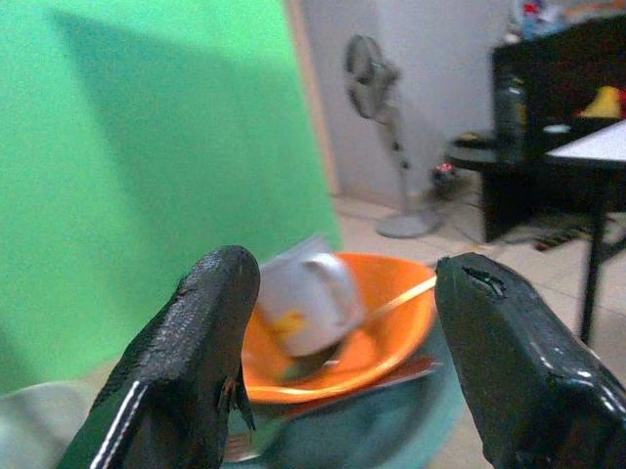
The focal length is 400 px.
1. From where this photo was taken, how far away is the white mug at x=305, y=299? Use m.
0.294
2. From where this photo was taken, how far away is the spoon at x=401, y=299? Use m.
0.304
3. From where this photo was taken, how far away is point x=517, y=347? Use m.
0.065
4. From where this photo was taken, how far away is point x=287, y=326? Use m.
0.293
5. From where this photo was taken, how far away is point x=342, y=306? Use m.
0.306
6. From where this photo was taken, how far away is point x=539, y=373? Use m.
0.061
